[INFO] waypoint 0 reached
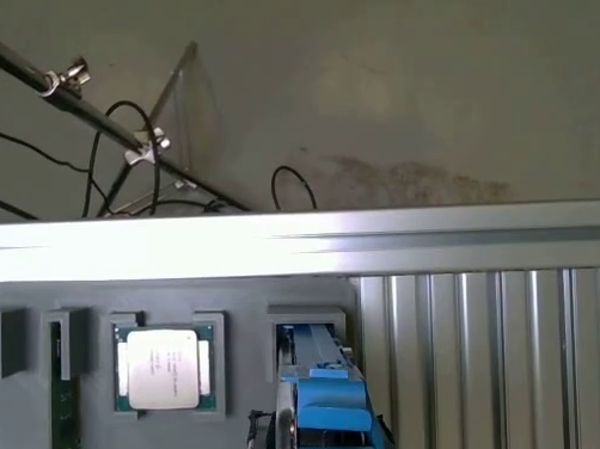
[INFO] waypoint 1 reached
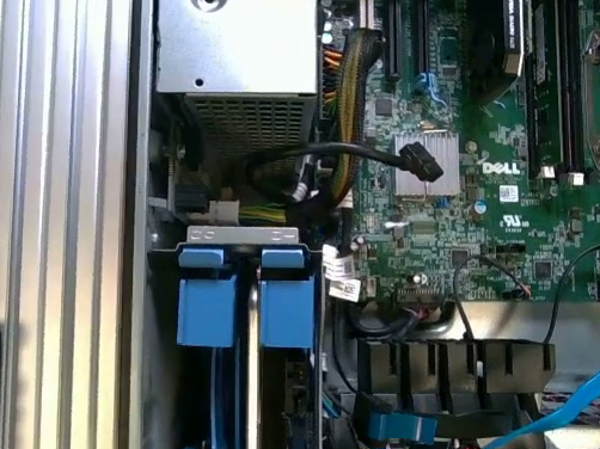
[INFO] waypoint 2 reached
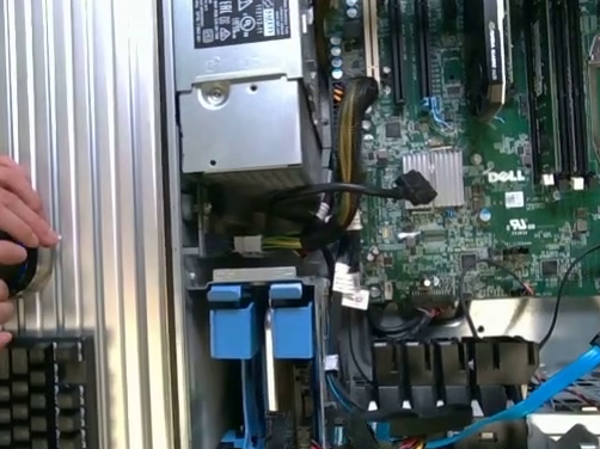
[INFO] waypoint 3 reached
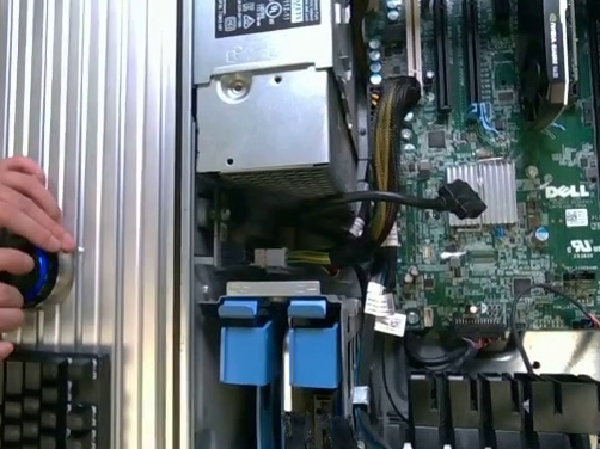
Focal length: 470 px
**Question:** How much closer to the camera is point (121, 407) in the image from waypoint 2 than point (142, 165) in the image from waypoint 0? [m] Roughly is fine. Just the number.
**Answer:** 0.63

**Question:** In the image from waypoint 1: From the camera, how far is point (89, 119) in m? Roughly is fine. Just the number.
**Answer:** 0.36

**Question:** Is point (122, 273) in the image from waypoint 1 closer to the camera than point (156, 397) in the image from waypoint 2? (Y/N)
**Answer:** Y

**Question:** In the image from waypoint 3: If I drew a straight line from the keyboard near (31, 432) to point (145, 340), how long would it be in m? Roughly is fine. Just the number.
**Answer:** 0.12

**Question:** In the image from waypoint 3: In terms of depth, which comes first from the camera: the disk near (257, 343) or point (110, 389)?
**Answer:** disk near (257, 343)

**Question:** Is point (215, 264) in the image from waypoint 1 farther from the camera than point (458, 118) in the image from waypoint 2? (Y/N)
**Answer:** N

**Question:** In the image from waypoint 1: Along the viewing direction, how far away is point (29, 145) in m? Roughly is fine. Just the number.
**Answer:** 0.35

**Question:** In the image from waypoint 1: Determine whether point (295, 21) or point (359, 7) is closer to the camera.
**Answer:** point (295, 21)

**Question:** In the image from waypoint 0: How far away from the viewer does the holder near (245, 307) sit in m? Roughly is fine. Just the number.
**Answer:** 0.26

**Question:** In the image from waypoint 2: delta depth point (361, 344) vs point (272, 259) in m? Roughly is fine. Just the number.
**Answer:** 0.06

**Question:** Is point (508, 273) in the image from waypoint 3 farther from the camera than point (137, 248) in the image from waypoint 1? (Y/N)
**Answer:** Y

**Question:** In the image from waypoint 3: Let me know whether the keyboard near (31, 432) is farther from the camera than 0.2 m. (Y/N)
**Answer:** Y

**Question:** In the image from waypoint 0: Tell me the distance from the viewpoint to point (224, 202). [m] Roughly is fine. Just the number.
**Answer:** 1.04

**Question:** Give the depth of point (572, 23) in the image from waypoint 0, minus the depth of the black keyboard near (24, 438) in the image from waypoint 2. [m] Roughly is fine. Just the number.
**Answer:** 0.80

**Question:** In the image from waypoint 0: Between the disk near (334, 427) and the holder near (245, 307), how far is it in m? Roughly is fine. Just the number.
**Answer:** 0.16

